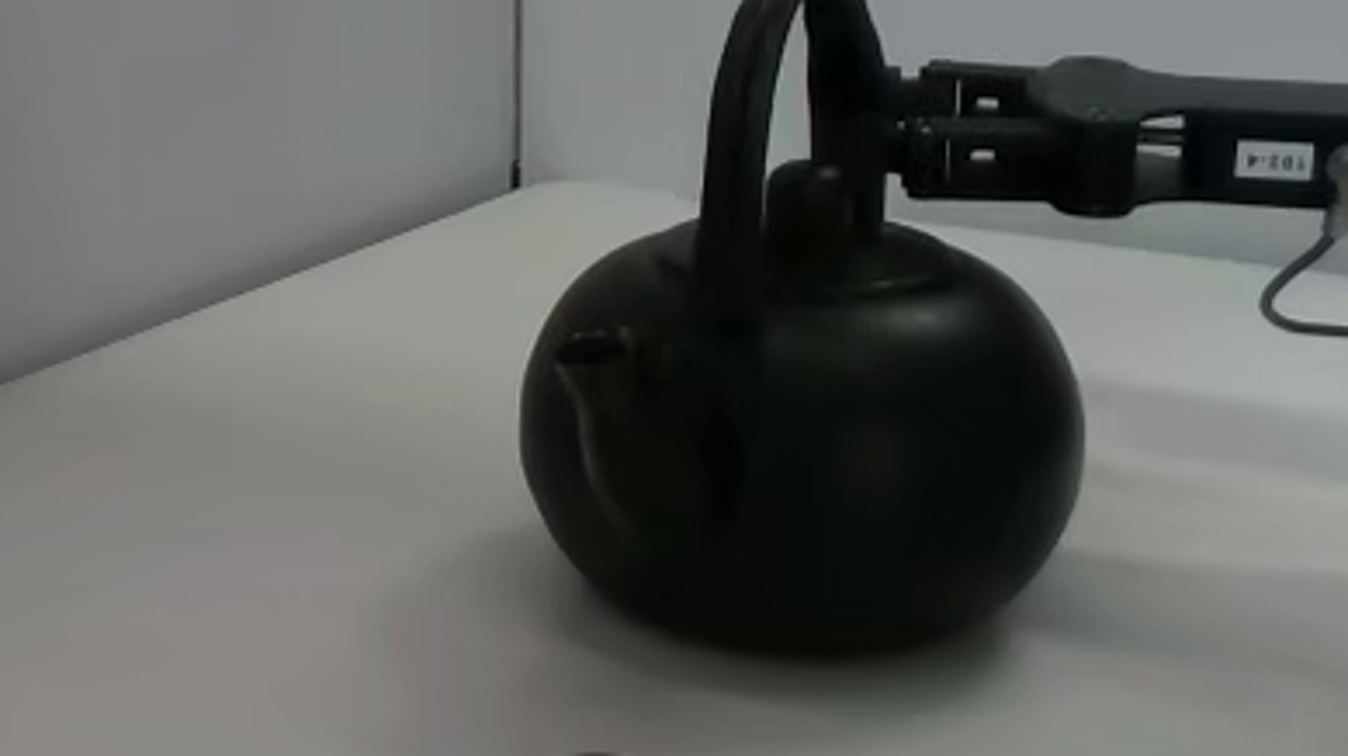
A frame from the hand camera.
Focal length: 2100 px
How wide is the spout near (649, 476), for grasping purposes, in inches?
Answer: 0.9 in
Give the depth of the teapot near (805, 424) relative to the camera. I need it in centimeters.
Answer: 46.2 cm
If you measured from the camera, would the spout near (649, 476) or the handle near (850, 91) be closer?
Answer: the spout
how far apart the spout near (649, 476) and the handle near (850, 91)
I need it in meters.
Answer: 0.126 m
